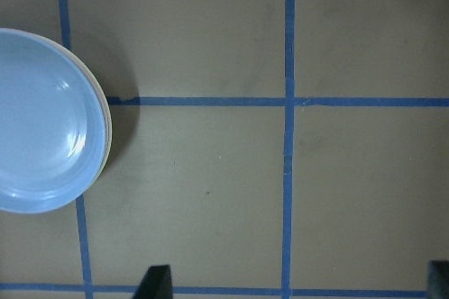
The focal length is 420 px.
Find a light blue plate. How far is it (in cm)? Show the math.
Position in the image: (41, 121)
Endpoints: (41, 37), (41, 212)
Size in pixels = 212 − 37 = 175 px
Actual size ≈ 19.6 cm
Distance = focal length × actual size ÷ size in pixels = 420 × 19.6 ÷ 175 = 47.0 cm
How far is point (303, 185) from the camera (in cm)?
48.4
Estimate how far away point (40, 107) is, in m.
0.47
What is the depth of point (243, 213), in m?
0.49
